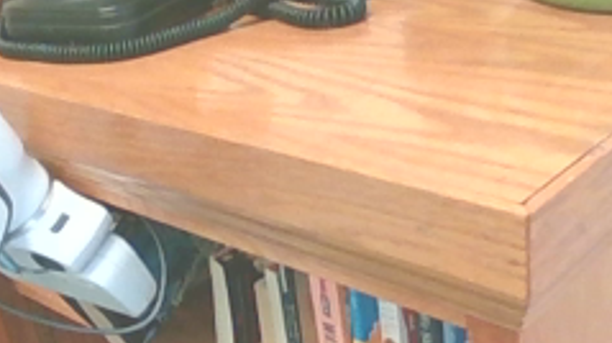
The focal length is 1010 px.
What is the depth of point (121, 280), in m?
0.874
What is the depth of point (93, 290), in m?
0.905
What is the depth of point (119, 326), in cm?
98.6
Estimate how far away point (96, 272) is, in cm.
86.1
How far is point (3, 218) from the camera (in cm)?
79.6
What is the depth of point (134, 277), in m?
0.884
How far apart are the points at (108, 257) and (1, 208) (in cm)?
10.8
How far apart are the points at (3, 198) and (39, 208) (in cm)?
6.0
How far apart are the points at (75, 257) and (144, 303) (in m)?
0.084
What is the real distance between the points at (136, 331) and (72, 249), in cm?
18.7
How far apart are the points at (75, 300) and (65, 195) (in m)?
0.145
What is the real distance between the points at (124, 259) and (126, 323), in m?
0.135
